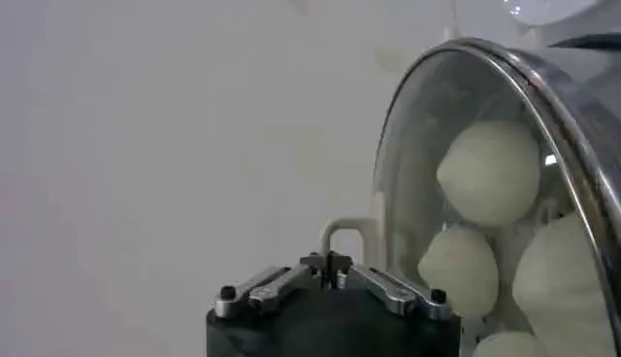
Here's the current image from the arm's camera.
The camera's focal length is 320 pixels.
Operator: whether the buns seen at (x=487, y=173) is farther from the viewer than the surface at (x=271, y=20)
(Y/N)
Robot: N
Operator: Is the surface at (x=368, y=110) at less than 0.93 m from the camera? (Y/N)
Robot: Y
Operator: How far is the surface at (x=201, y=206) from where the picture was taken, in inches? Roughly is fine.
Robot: 20
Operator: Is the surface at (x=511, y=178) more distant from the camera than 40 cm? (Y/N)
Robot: N
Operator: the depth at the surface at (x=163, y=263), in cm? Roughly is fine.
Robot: 48
